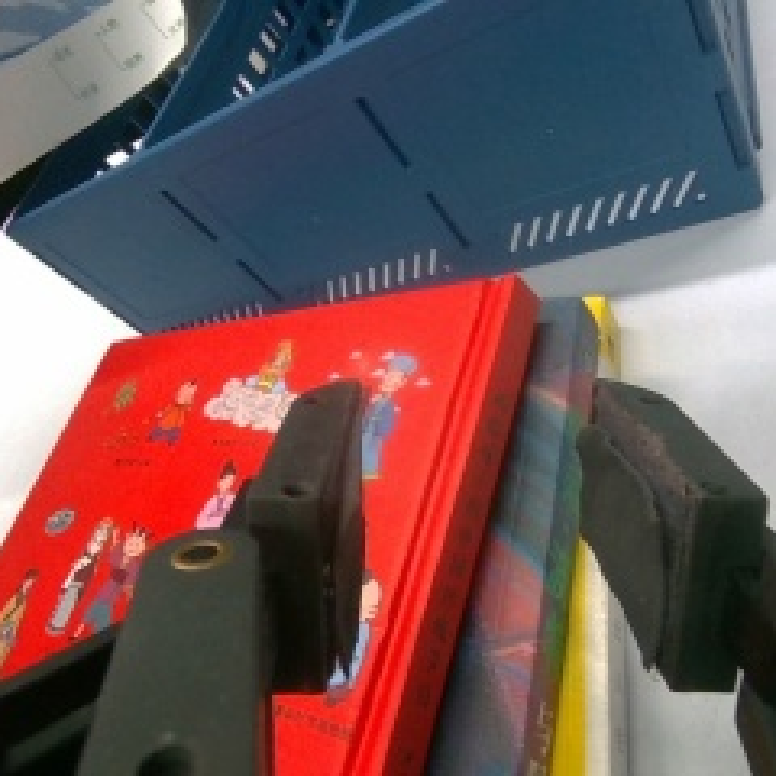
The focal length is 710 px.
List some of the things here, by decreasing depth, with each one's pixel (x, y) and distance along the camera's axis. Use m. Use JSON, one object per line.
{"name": "blue plastic basket", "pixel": [299, 153], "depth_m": 0.205}
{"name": "yellow book", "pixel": [590, 738], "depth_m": 0.131}
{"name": "dark blue book", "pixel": [499, 700], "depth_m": 0.126}

